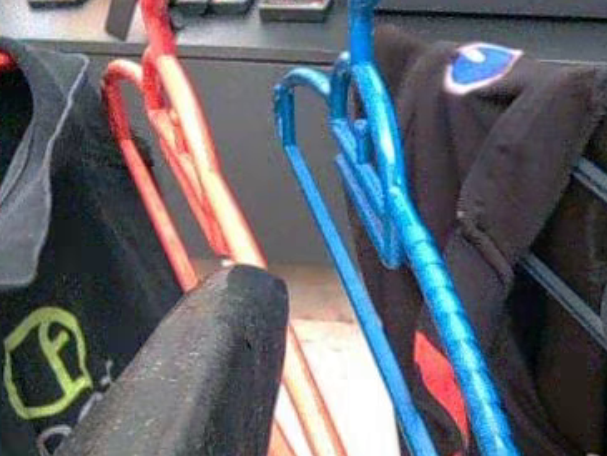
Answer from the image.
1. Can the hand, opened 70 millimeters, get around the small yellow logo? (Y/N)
Y
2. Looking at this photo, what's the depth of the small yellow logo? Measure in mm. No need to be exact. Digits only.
340
